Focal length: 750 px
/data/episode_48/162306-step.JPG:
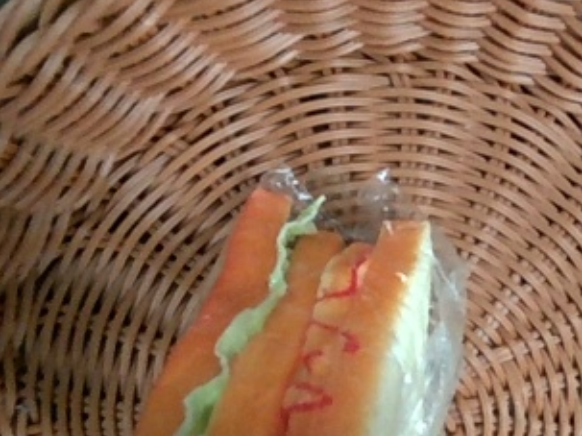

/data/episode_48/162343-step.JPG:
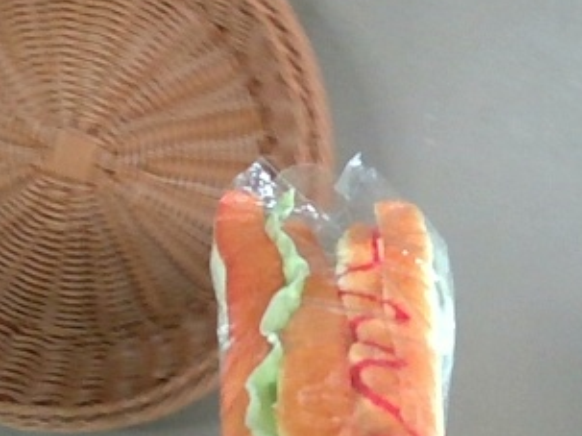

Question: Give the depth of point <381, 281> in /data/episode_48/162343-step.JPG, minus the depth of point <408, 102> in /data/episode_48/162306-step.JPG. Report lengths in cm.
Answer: -9.0 cm.

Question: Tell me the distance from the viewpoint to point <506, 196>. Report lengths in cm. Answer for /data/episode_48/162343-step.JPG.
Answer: 43.2 cm.

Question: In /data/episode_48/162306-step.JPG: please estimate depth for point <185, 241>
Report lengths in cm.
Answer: 22.5 cm.

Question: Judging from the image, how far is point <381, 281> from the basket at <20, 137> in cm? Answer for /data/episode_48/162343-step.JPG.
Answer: 35.8 cm.

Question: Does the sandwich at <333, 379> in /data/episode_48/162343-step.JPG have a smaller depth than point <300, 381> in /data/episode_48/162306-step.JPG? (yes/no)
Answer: Yes.

